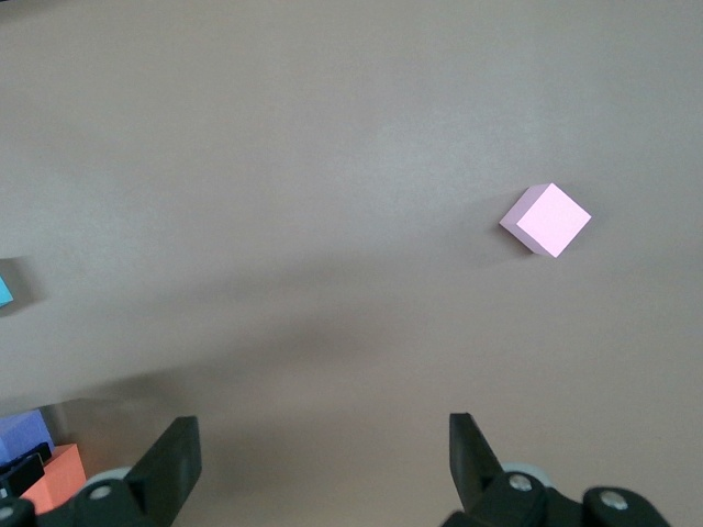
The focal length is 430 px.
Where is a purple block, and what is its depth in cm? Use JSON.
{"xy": [23, 430], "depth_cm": 51.7}
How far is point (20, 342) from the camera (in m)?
0.578
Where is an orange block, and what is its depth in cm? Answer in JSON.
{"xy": [64, 474], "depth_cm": 55.0}
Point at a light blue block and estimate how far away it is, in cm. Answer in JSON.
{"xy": [6, 296], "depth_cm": 55.6}
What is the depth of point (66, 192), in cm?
55.2
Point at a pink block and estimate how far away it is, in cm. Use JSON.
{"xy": [545, 219], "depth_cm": 46.7}
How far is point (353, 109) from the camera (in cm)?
52.4
